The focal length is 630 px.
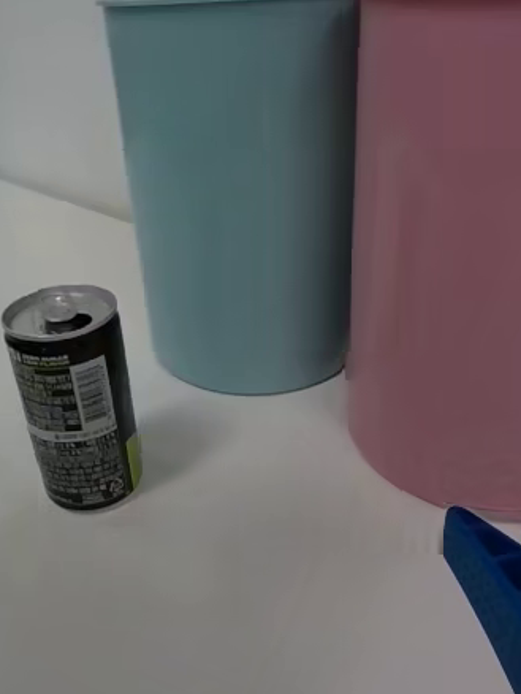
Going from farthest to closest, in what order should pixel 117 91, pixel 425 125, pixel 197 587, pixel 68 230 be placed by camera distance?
pixel 68 230
pixel 117 91
pixel 197 587
pixel 425 125

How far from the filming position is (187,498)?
12.47 inches

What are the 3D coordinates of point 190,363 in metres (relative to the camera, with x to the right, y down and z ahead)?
(-0.045, 0.011, 0.395)

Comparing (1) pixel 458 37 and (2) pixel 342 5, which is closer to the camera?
(1) pixel 458 37

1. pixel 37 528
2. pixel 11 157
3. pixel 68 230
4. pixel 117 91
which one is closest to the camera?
pixel 37 528

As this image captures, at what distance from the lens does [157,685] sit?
0.760 ft

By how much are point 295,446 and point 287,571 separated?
0.087 m

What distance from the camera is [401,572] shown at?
277 millimetres

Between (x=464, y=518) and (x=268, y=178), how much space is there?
22.0 centimetres

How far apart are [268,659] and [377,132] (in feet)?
0.706

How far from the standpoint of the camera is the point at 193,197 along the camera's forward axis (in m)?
0.333

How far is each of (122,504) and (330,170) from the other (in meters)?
0.204

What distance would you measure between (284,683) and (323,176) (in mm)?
239

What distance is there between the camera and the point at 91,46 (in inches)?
24.33

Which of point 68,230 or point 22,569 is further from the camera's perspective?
point 68,230

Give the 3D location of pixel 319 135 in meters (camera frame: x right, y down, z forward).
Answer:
(0.029, -0.106, 0.318)

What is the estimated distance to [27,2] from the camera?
65.8cm

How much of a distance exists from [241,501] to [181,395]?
0.103m

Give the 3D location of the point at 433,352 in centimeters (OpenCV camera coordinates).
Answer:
(7.4, 0.3, 27.4)

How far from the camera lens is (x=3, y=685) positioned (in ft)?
0.753

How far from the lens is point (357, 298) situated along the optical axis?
0.317 meters

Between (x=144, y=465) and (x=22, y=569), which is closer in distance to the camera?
(x=22, y=569)

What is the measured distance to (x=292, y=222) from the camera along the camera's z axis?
338 mm
